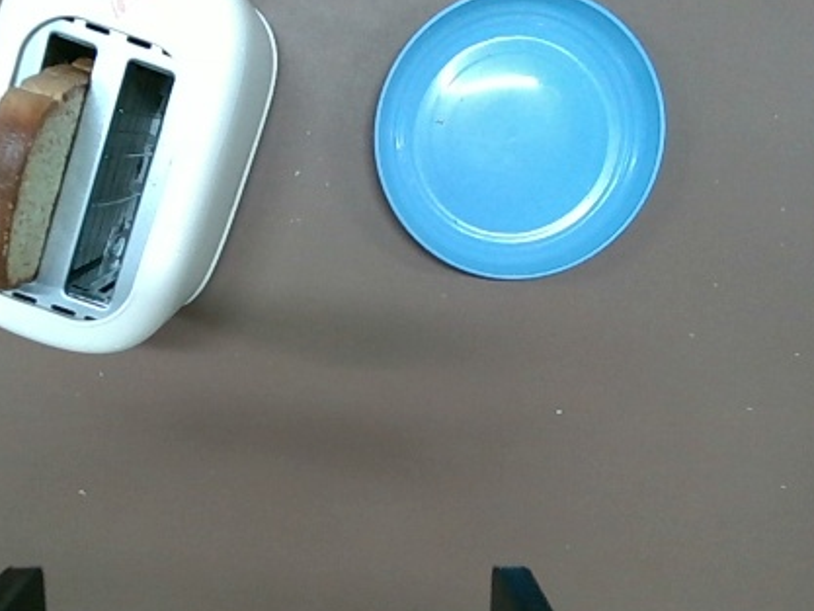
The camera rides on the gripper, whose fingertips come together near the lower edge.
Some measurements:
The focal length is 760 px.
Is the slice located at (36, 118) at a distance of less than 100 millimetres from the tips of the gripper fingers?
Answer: nope
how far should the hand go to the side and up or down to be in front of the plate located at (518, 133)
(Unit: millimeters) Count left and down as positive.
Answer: -151, -145
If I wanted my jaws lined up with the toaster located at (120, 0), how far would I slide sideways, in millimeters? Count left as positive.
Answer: +88
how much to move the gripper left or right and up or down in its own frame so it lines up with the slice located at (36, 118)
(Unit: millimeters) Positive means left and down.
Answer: +114, -126
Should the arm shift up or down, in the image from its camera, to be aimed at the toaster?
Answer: up
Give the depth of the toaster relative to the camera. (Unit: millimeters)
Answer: 373
